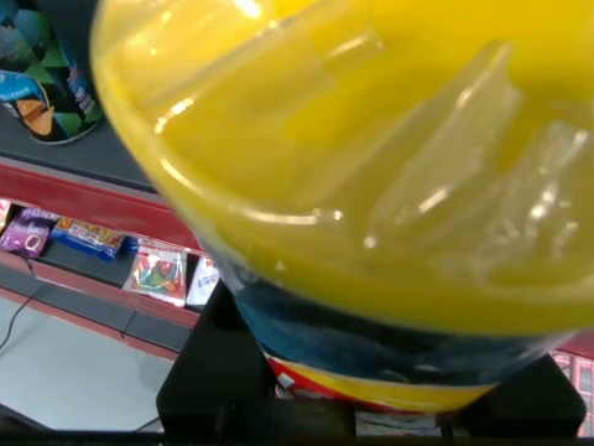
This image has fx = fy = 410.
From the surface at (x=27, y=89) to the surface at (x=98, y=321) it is 39.5 inches.
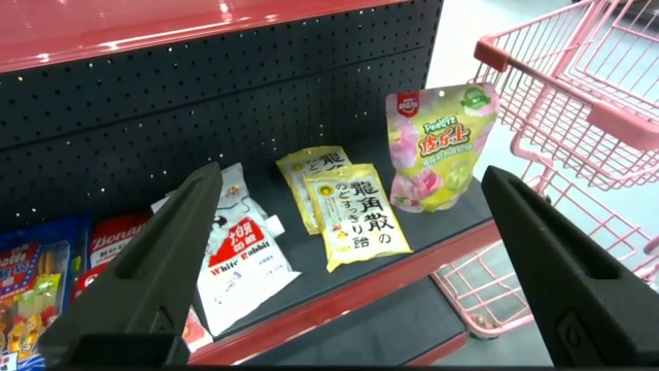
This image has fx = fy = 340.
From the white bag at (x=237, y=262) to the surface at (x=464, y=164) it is 14.9 inches.
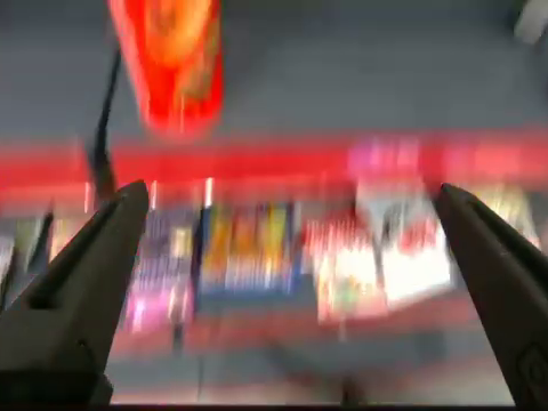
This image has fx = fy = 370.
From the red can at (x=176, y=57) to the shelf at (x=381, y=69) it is 8.3 inches.
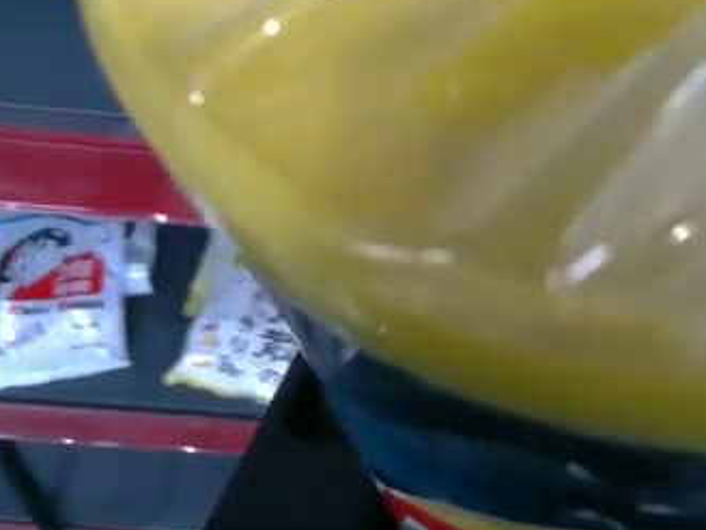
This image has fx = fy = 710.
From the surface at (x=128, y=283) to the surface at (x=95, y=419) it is 5.1 inches.
